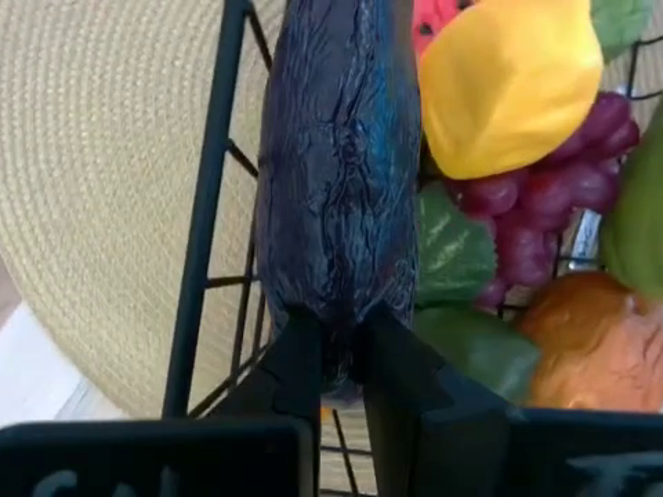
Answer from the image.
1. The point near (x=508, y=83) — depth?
Approx. 0.140 m.
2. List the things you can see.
A dark gripper, a black wire basket, a long dark purple object like an eggplant, a yellow fruit-like piece, purple-red grapes, green leaf-like pieces, an orange-brown round fruit, a green fruit-like item, a bit of something red with dark spots, and a tan woven mat are in view.
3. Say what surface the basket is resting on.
The basket is on a round, tan woven mat.
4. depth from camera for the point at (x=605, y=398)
Approx. 0.179 m.
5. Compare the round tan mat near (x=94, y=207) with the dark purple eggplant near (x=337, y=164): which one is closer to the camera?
The dark purple eggplant.
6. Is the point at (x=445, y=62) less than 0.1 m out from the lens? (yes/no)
No.
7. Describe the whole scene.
A dark gripper is at or around a long, dark purple, wrinkled object that looks like an eggplant, above a black wire basket. The basket holds what look like artificial fruits, including a bunch of purple-red grapes, a yellow piece and an orange-brown round one. A round tan woven mat lies beneath the basket.
